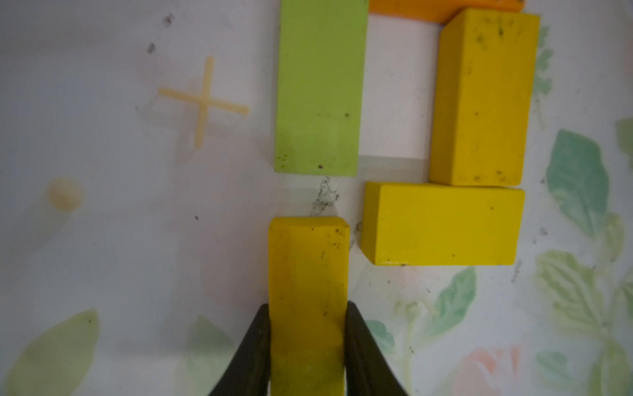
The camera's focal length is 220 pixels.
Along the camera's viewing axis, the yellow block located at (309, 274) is 0.078 metres out.
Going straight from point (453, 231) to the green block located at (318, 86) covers 0.073 metres.
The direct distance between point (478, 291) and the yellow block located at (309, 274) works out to 0.090 metres.
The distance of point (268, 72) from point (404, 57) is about 0.056 metres.
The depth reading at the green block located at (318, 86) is 0.077 metres.
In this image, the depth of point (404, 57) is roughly 0.091 metres.
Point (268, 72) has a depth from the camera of 0.087 metres.
